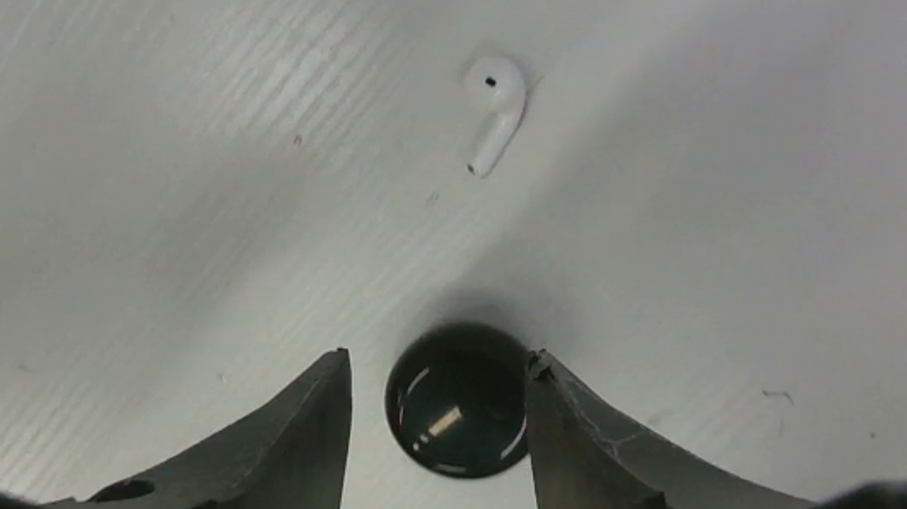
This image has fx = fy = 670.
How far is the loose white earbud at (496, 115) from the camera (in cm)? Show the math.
Actual size ≈ 2.8 cm
Edges: (493, 55), (499, 157)
Size in the image = √((499 - 493)² + (157 - 55)²) = 102 px
Distance from the camera = focal length × actual size / size in the image = 670 × 2.8 / 102 = 18.4 cm
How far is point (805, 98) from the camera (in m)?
0.185
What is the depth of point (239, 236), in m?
0.203
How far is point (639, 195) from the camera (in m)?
0.194
